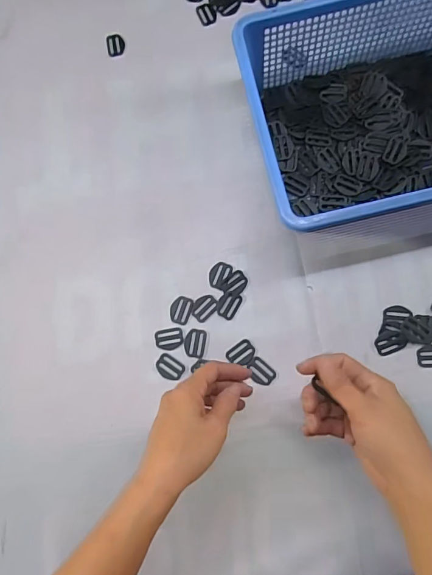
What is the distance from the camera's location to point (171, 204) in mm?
493

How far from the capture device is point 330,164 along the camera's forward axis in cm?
47.6

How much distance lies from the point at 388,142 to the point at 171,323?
33.2cm

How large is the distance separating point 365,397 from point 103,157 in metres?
0.411

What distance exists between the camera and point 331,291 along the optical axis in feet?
1.509

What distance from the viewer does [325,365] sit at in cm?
32.5

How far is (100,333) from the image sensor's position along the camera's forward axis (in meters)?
0.474

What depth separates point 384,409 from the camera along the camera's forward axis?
300mm

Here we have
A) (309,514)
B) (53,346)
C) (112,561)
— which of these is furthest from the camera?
(53,346)

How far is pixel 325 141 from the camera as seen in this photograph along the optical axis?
1.577 feet

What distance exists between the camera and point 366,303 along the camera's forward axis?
0.455 metres

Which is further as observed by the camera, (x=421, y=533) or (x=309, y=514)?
(x=309, y=514)

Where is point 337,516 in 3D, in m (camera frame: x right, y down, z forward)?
(0.126, 0.236, 0.411)

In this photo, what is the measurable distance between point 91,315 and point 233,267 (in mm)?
180

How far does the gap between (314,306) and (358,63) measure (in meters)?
0.304

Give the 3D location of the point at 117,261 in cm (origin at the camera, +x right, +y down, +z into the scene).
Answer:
(-12.1, -3.2, 48.7)

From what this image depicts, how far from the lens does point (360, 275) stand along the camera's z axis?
0.459 m

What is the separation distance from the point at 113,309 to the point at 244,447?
8.56 inches

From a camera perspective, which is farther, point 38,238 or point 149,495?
point 38,238

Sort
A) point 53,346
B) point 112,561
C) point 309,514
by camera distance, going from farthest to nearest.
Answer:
point 53,346 > point 309,514 > point 112,561

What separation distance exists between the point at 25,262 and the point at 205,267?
0.732 ft

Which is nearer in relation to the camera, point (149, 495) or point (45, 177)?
point (149, 495)

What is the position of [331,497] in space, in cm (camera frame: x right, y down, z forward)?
(12.1, 21.9, 41.5)
